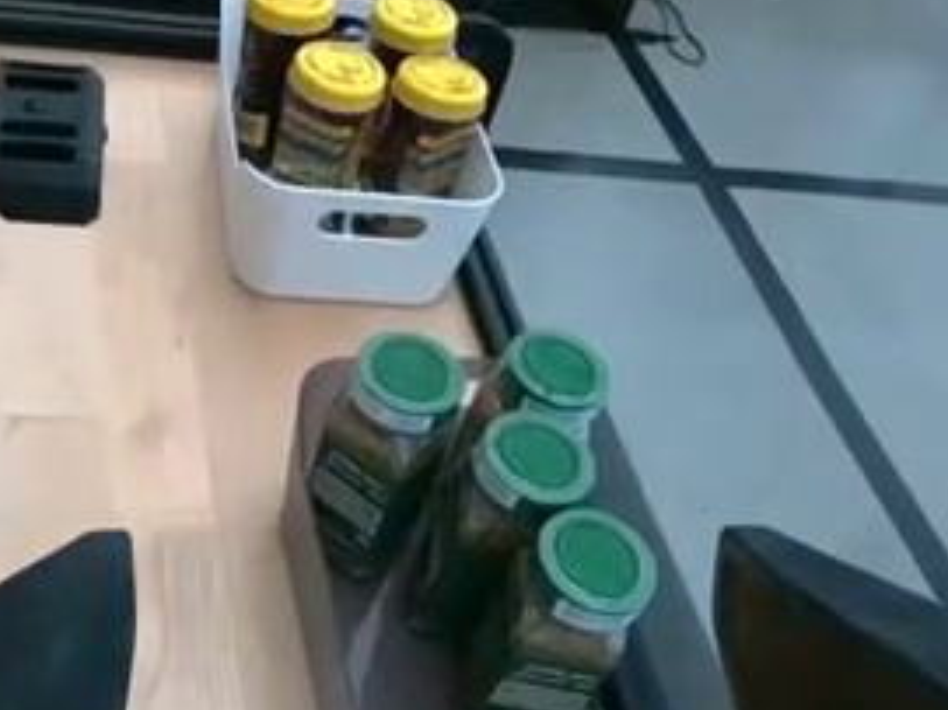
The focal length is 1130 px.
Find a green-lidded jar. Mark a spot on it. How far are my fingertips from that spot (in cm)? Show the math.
Where the fingertips would meet: at (419, 578), depth ≈ 10.9 cm
Green-lidded jar: at (564, 610), depth ≈ 39.3 cm
Forward = object depth - fingertip depth = 39.3 - 10.9 = 28.4 cm
Right of the fingertips ≈ 7.8 cm
Down from the fingertips ≈ 6.0 cm
Distance = √(forward² + right² + down²) = √(28.4² + 7.8² + 6.0²) = 30.1 cm
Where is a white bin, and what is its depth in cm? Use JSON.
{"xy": [299, 257], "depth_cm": 59.6}
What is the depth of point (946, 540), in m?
1.826
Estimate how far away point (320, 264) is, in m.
0.601
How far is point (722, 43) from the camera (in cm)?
286.6
